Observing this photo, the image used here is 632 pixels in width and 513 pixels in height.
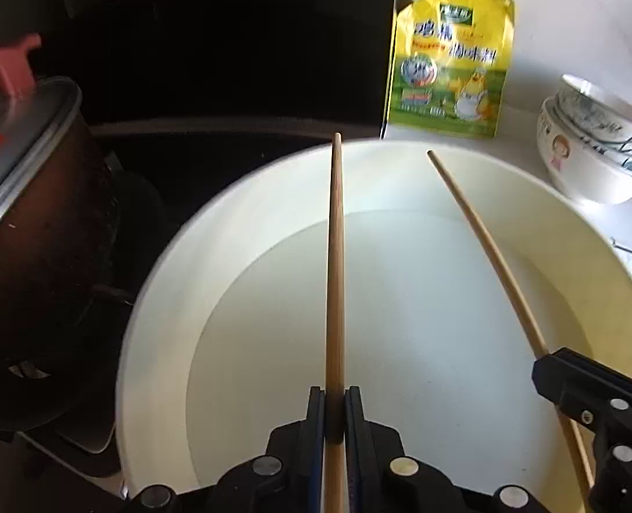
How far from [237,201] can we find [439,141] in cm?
25.7

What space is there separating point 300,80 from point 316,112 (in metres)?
0.04

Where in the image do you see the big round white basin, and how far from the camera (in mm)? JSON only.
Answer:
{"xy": [160, 325], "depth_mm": 165}

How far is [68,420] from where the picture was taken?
0.611 feet

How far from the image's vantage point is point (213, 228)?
0.19 metres

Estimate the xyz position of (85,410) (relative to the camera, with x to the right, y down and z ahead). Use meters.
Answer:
(-0.162, 0.099, 0.191)

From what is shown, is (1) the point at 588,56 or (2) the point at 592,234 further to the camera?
(1) the point at 588,56

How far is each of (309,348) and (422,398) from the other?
6.9 centimetres

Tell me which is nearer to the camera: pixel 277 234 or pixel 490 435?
pixel 490 435

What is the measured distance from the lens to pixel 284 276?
0.23 metres

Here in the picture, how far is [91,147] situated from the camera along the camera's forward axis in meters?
0.18

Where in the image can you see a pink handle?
[15, 73]

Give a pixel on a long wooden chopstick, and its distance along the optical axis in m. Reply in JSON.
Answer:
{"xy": [335, 290], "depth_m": 0.142}

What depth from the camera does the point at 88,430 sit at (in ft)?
0.60

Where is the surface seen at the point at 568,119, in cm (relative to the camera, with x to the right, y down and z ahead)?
(22.6, -13.7, 25.0)

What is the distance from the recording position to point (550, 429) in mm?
156

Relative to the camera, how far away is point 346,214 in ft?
0.83

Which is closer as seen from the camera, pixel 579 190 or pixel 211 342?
pixel 211 342

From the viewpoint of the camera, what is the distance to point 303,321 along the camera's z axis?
206 mm

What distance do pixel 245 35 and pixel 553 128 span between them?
0.988ft
